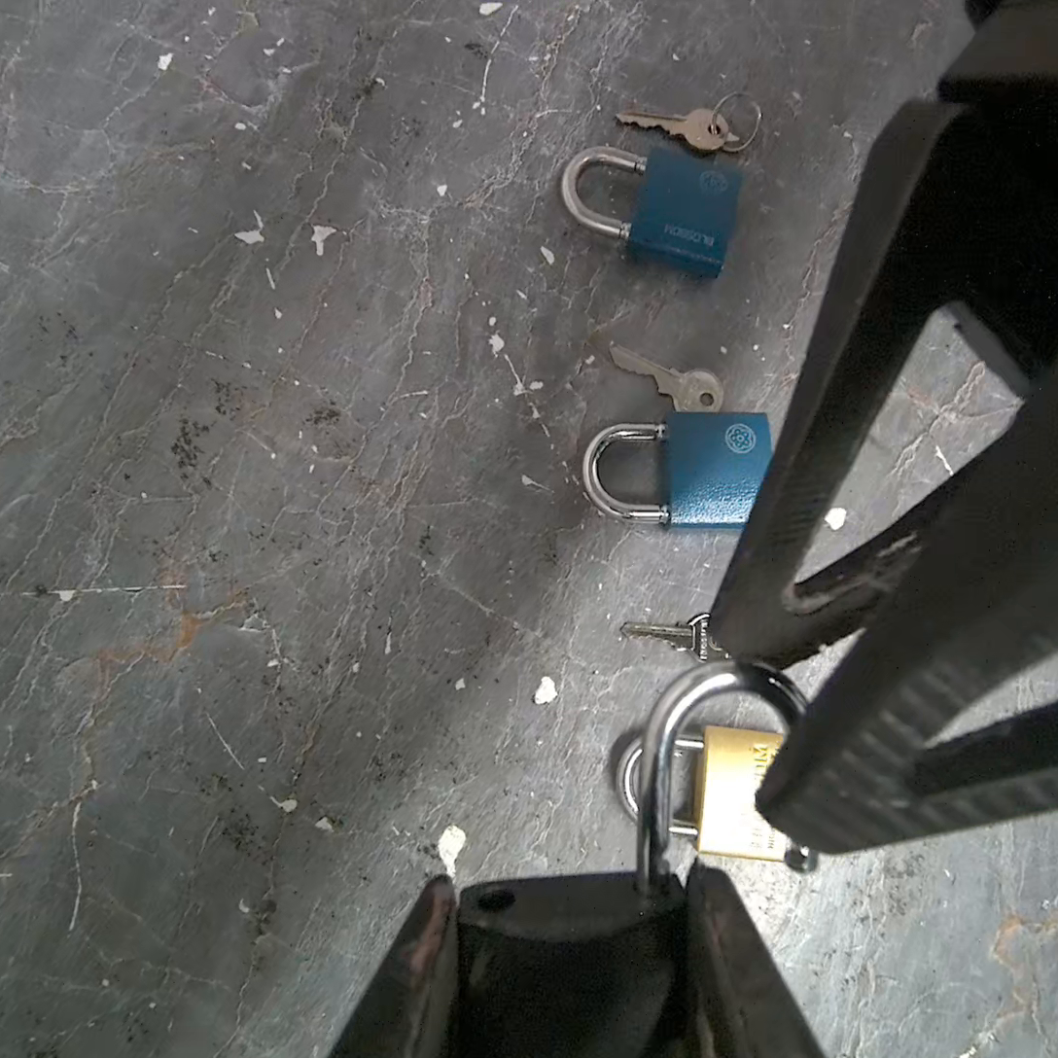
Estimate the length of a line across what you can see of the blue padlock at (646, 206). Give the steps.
Physical size ≈ 4.0 cm
Edges: (631, 250), (667, 145)
Size in the image = √((667 − 631)² + (250 − 145)²) = 111 px
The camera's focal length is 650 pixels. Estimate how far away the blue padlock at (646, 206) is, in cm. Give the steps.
Distance from the camera = focal length × physical size ÷ size in the image = 650 × 4.0 ÷ 111 = 23.4 cm
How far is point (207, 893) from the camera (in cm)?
19.2
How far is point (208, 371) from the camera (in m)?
0.221
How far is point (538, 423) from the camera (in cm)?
22.4
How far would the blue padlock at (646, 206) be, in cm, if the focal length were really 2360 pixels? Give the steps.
Distance from the camera = focal length × physical size ÷ size in the image = 2360 × 4.0 ÷ 111 = 85.0 cm
